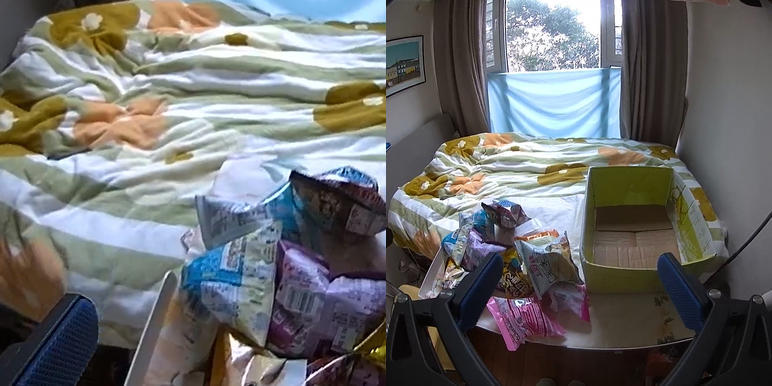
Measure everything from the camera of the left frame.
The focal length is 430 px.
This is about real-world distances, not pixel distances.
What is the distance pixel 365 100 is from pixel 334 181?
0.657 metres

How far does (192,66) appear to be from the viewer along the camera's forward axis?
3.923 ft

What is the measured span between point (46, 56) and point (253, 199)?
0.891 m

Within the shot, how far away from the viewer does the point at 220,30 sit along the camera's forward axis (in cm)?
129.2

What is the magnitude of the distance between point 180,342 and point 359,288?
18.4 cm

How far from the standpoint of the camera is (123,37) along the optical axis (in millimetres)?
1295

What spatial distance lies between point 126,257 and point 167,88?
56.6 cm

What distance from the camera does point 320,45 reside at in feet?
3.915

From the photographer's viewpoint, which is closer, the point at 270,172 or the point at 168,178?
the point at 270,172

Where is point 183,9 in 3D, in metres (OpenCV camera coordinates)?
(-0.054, -0.628, 1.399)

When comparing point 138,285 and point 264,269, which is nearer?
point 264,269

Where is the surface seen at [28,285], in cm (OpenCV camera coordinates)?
(-34.6, 18.9, 83.4)

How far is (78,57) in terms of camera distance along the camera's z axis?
123.0 centimetres

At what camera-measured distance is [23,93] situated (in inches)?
43.35

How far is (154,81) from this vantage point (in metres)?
1.217

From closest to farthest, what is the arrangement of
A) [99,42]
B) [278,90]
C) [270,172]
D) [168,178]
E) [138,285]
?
1. [270,172]
2. [138,285]
3. [168,178]
4. [278,90]
5. [99,42]

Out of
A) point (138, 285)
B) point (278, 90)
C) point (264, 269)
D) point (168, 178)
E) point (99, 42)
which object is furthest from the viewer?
point (99, 42)

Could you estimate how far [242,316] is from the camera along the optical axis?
35.5cm

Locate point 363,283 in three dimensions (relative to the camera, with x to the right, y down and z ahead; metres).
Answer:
(0.138, 0.076, 0.330)

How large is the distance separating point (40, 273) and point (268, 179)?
0.514m

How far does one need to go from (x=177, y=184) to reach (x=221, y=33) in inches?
24.41

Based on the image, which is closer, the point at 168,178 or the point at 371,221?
the point at 371,221

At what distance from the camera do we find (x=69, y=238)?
0.843m
